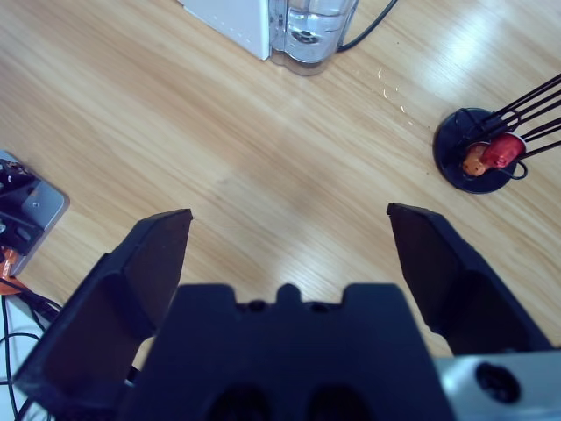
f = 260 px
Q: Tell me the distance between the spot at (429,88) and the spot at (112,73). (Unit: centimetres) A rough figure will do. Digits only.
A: 40
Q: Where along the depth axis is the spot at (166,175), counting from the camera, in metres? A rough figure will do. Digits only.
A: 0.31
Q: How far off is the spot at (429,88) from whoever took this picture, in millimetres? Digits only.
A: 335
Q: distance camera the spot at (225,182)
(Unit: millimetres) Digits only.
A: 311
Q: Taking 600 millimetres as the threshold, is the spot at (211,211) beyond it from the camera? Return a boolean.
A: False
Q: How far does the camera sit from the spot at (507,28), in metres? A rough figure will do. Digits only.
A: 0.35
